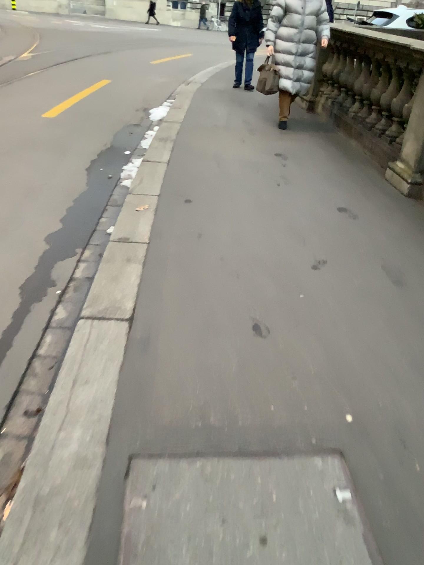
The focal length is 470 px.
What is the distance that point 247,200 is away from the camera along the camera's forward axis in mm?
3539

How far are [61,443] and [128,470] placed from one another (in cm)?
26

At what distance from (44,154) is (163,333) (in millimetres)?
3003

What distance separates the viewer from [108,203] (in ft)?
11.6

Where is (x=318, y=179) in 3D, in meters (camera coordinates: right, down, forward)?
(0.93, -0.85, 4.06)

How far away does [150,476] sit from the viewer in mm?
1486

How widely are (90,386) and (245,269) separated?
1154 mm

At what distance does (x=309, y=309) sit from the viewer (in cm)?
234

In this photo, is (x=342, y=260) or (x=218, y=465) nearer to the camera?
(x=218, y=465)

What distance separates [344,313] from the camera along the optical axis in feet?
7.62

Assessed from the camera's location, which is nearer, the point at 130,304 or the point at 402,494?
the point at 402,494

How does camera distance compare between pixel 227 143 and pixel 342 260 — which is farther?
pixel 227 143

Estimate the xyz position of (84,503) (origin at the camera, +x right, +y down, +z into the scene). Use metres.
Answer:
(-0.38, 0.68, 1.39)

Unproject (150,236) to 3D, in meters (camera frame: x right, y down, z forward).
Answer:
(-0.39, -0.26, 2.95)

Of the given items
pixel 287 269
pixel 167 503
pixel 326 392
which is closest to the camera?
pixel 167 503

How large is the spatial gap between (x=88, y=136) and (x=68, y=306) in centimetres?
311

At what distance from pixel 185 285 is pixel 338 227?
1.32 meters

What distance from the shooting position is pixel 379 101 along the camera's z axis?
4.51m

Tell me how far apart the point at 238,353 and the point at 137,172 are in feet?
8.13

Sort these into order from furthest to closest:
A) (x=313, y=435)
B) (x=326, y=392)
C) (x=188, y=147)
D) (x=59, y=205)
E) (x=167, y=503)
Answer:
(x=188, y=147)
(x=59, y=205)
(x=326, y=392)
(x=313, y=435)
(x=167, y=503)

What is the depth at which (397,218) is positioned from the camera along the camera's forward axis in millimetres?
3414

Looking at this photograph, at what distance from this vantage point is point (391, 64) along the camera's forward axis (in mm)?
4258

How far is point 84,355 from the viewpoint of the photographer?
197cm
